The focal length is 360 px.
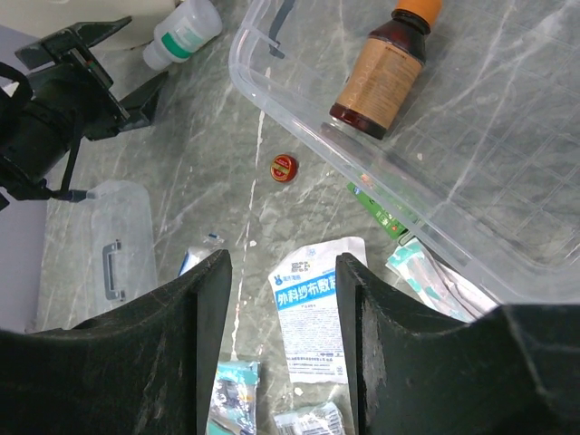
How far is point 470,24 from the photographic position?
0.813 ft

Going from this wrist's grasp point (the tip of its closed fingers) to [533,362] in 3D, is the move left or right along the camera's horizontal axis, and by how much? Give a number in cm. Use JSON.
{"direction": "right", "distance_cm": 2.4}

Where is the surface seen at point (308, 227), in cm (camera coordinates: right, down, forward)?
(1.0, 1.2, 31.8)

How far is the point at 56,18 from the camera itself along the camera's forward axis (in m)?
0.401

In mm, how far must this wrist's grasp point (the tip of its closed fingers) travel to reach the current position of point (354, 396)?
64

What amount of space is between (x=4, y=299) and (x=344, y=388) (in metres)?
0.663

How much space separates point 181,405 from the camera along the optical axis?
85 millimetres

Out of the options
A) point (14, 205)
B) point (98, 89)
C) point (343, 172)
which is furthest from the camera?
point (14, 205)

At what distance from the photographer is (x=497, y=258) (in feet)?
0.760

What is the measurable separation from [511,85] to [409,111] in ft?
0.223

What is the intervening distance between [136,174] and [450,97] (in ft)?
1.317

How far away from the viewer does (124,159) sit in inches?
19.75

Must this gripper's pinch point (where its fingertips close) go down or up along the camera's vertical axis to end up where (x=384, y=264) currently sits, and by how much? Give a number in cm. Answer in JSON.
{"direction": "down", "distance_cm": 2.1}

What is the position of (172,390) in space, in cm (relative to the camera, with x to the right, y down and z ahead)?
(-2.8, 3.9, 7.9)

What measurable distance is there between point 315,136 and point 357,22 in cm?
18.2

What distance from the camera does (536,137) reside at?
223 millimetres

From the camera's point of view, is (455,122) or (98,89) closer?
(455,122)

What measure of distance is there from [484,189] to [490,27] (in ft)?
0.365

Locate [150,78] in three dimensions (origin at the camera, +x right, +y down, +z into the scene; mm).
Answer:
(-195, -183, 473)

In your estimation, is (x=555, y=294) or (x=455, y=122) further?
(x=455, y=122)

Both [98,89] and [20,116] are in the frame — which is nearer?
[20,116]

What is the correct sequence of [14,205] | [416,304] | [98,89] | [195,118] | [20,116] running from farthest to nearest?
1. [14,205]
2. [195,118]
3. [98,89]
4. [20,116]
5. [416,304]

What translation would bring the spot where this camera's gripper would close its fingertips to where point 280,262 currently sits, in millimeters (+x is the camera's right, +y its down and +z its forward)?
(-12, 28, 185)

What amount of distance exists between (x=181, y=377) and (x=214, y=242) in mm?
289

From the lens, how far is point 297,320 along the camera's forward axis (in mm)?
302

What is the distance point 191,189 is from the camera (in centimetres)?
41.4

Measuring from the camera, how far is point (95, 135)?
40.5 centimetres
